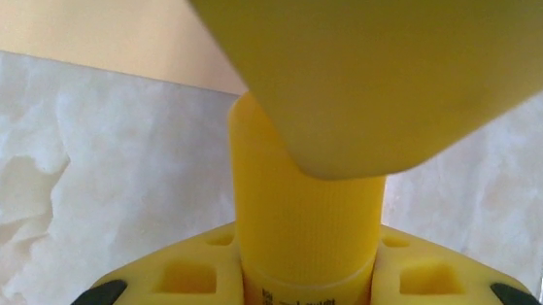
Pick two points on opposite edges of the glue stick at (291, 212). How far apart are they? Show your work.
Real size ~ 2.3 cm
Opposite edges: (235, 212), (381, 212)
Apparent size = 381 - 235 = 146 px
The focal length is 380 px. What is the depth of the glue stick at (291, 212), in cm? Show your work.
Depth = focal length * real size / apparent size = 380 * 2.3 / 146 = 6.0 cm
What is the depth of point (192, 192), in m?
0.19
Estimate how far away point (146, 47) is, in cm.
19.0
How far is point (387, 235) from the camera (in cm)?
8.3
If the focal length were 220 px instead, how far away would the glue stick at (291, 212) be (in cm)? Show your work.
Depth = focal length * real size / apparent size = 220 * 2.3 / 146 = 3.5 cm
